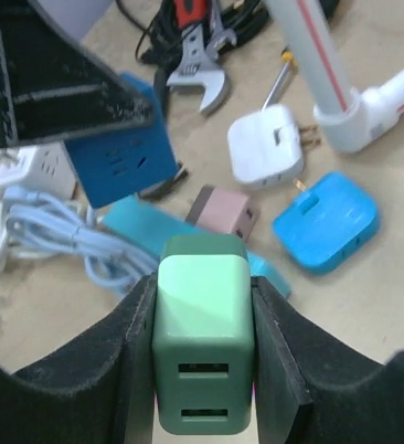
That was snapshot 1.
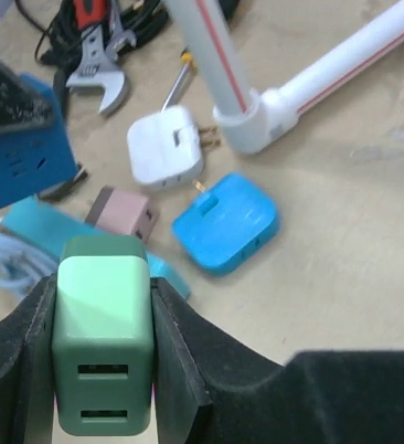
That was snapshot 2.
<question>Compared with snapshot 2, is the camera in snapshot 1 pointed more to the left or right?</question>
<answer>left</answer>
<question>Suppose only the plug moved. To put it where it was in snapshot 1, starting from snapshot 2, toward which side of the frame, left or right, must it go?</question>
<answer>right</answer>
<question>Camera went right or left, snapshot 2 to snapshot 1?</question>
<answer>left</answer>
